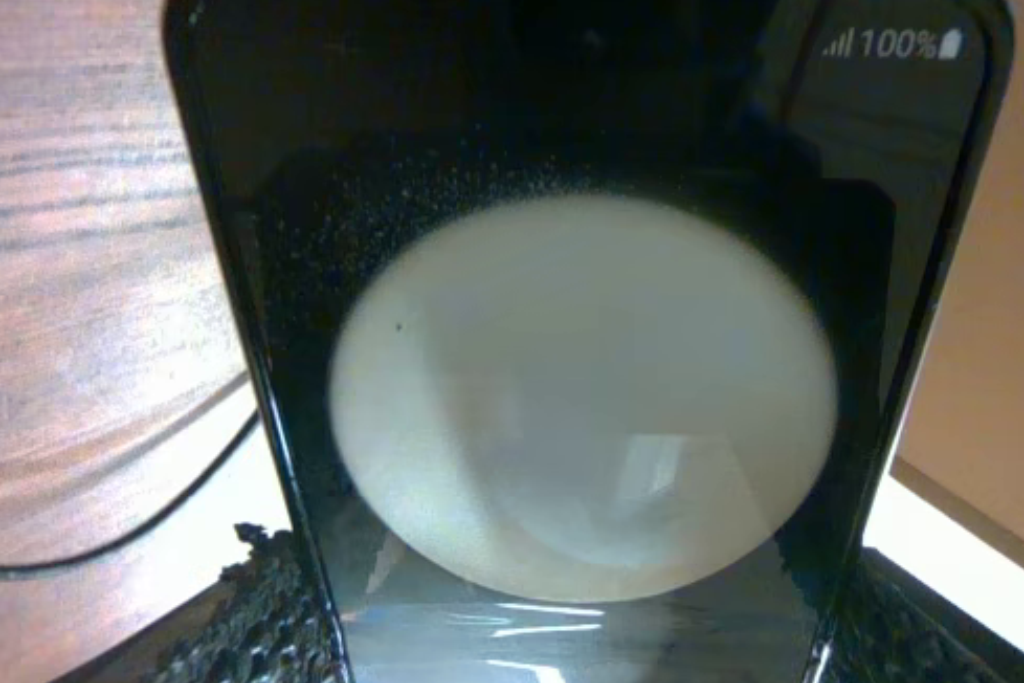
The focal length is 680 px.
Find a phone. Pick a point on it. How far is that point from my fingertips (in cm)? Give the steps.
Where the fingertips would meet: pixel (584, 579), depth ≈ 9.5 cm
Phone: pixel (587, 181), depth ≈ 6.6 cm
Forward = object depth - fingertip depth = 6.6 - 9.5 = -2.9 cm
Right of the fingertips ≈ 0.1 cm
Down from the fingertips ≈ -4.9 cm
Straight-line distance = sqrt(forward^2 + right^2 + down^2) = sqrt((-2.9)^2 + 0.1^2 + (-4.9)^2) = 5.7 cm
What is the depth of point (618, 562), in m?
0.087
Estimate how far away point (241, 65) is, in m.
0.060
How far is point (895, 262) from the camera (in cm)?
6.9
